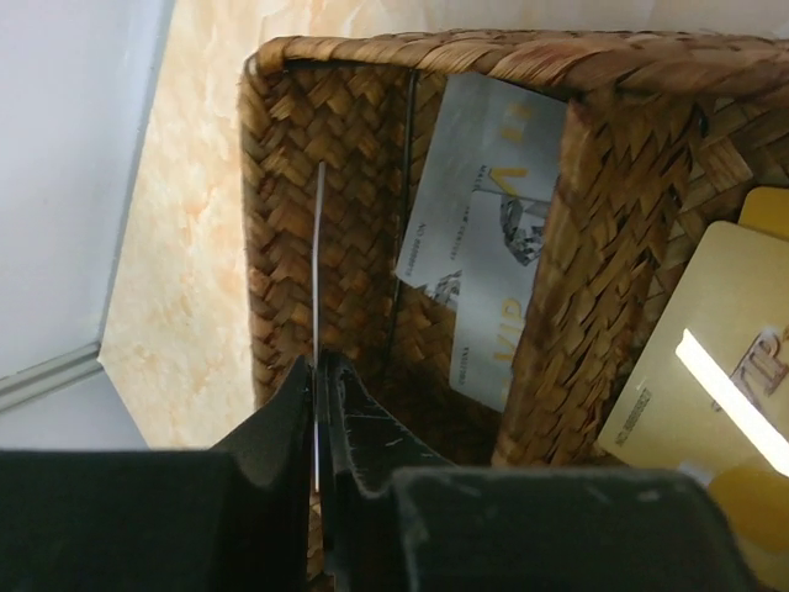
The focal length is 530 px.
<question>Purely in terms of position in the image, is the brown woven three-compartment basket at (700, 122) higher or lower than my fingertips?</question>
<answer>higher</answer>
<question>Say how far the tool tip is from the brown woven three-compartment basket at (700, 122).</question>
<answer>11.2 cm</answer>
